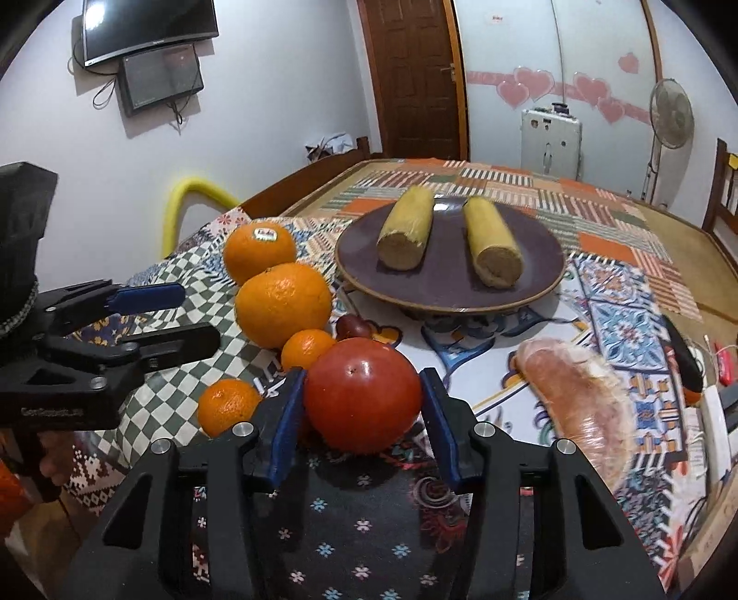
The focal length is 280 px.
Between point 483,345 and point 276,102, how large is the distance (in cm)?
190.1

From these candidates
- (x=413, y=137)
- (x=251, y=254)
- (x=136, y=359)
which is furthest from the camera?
(x=413, y=137)

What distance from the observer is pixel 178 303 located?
0.573 feet

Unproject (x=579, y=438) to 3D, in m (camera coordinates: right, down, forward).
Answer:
(0.107, 0.065, 0.098)

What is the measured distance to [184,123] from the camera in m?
0.950

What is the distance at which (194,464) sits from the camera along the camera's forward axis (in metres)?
0.060

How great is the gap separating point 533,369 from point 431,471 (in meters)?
0.080

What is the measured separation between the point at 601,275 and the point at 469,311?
17.1cm

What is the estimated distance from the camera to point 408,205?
23.9cm

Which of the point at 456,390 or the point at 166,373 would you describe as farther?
the point at 166,373

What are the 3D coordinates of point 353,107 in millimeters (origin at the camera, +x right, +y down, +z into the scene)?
(-71, -1825, 2160)

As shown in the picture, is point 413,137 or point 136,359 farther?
point 413,137

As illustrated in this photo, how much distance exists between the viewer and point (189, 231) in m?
1.174

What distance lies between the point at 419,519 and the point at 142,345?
145 millimetres

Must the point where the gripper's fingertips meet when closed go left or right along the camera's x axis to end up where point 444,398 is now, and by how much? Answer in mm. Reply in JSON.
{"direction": "right", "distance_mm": 27}

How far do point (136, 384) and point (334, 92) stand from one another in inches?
99.90

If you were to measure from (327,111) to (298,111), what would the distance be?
1.192ft

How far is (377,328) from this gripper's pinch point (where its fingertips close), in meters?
0.067

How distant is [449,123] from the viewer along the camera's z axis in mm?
2132

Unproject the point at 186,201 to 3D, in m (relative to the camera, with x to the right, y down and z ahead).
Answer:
(-0.831, -0.502, 1.109)

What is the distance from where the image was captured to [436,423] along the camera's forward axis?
0.277 feet

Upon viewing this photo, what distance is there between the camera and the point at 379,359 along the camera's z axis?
10.4 centimetres

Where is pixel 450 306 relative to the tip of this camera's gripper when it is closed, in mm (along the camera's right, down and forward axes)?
(55, -37, 44)

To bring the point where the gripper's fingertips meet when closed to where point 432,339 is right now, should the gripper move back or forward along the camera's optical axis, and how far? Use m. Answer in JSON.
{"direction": "forward", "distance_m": 0.048}

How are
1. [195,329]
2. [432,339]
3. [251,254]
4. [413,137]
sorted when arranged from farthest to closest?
[413,137] → [251,254] → [432,339] → [195,329]

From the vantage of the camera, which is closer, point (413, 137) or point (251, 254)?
point (251, 254)

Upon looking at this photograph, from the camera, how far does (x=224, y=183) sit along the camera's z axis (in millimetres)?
1285
